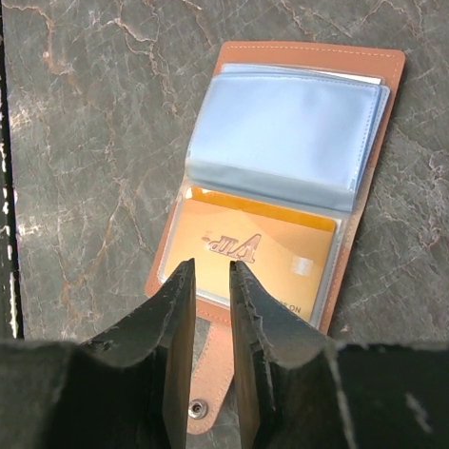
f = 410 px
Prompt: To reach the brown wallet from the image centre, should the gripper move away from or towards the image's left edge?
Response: away from

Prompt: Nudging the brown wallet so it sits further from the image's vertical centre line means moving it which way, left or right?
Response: right

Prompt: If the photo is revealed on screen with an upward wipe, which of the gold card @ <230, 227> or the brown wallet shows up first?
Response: the gold card

